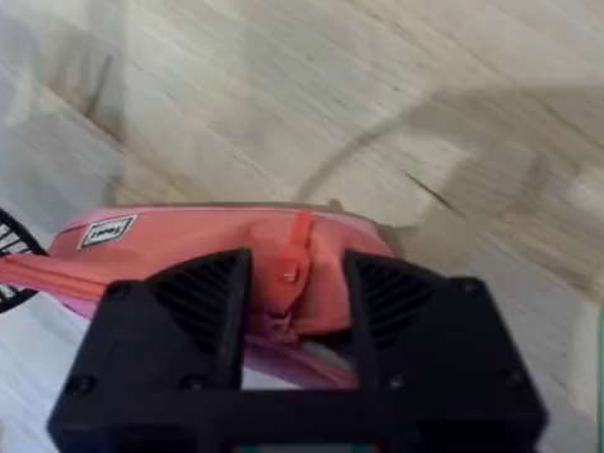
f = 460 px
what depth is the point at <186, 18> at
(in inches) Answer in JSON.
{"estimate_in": 10.8}
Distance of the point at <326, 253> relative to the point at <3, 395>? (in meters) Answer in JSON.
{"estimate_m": 0.329}
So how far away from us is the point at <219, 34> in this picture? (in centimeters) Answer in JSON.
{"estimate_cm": 27.1}
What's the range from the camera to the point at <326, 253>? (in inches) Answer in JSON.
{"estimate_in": 8.5}
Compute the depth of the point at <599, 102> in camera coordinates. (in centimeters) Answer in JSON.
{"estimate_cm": 22.3}
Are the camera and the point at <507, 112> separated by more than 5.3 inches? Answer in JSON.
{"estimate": true}
